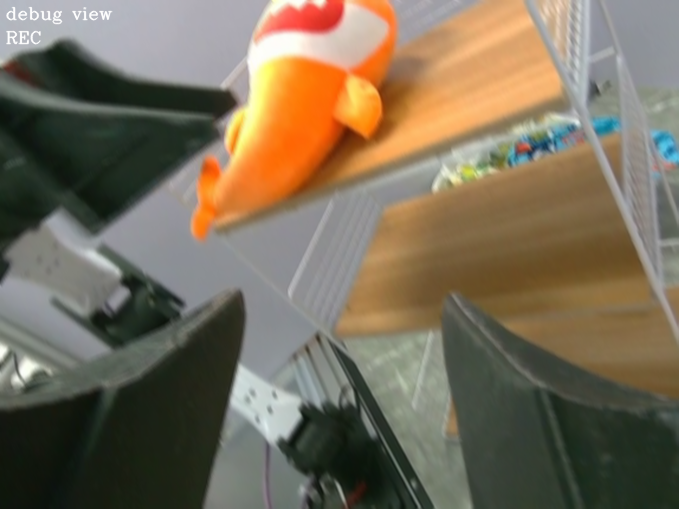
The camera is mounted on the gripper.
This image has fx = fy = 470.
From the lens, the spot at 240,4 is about 67.0 cm away.
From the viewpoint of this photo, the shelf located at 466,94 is 26.9 cm away.
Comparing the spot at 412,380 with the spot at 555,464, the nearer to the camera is the spot at 555,464.
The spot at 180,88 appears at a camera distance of 32.0 cm.
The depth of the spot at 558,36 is 24.4 cm.
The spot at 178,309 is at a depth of 57.8 cm.
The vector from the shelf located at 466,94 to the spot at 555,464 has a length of 24.6 cm.
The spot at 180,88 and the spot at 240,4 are 43.2 cm apart.
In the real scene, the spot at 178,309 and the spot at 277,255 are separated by 26.5 cm, point to point.
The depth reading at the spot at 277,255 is 81.8 cm.
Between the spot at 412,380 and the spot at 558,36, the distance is 55.6 cm.
